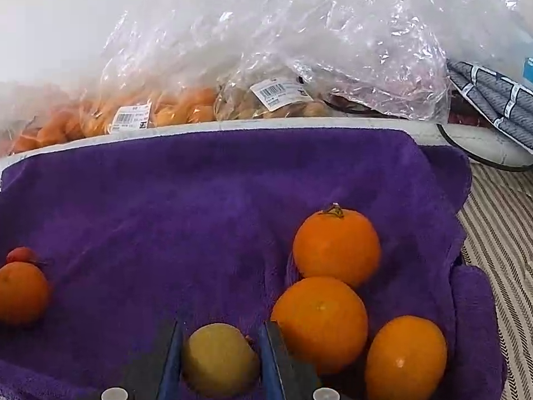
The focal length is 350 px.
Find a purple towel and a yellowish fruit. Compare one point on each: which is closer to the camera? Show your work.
Purple towel: pixel (213, 209), depth: about 22.9 cm
Yellowish fruit: pixel (220, 360), depth: about 10.4 cm
Comparison: 10.4 < 22.9
Closer: yellowish fruit
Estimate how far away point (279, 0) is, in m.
0.291
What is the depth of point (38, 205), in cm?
27.4
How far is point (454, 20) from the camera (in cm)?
17.0
